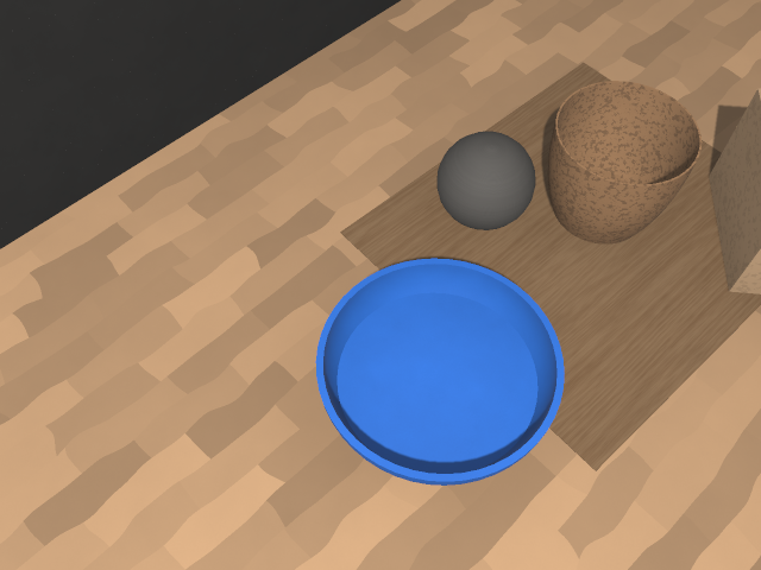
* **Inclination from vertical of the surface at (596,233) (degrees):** 16
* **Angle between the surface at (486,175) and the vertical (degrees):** 55
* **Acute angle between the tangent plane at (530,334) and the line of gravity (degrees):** 22
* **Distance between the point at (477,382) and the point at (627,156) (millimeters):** 211
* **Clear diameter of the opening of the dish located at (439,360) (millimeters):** 137
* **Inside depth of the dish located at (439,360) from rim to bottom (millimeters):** 24
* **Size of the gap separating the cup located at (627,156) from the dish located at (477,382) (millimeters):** 69
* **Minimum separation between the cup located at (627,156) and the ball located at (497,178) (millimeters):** 9
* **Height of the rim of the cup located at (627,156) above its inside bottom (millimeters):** 74
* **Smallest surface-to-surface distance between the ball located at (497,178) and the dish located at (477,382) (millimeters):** 34
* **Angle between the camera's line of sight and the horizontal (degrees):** 57
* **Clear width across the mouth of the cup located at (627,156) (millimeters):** 89
